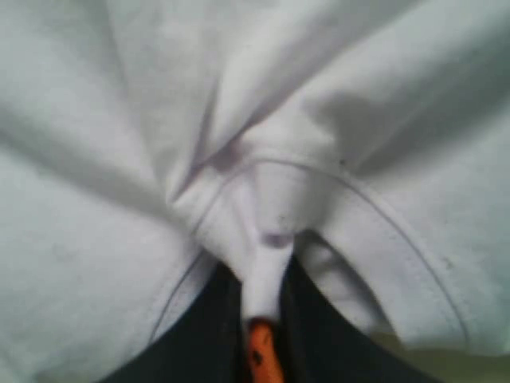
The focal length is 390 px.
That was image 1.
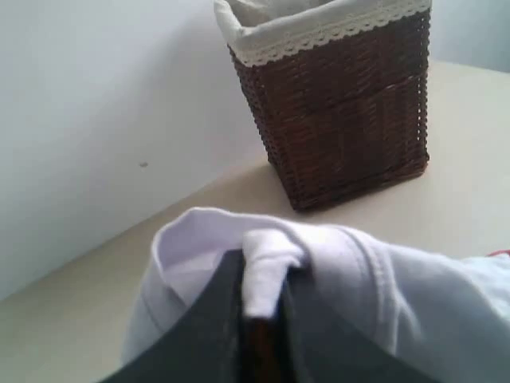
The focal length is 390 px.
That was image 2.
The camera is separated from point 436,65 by 1117 mm.
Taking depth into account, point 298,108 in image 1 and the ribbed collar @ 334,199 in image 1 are 29 mm apart.
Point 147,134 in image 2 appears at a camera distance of 788 mm.
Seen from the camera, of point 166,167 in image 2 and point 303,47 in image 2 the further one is point 166,167 in image 2.
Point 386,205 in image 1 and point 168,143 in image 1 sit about 65 mm from each other.
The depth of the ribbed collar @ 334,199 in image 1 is 114 mm.
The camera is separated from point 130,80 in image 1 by 107 mm.
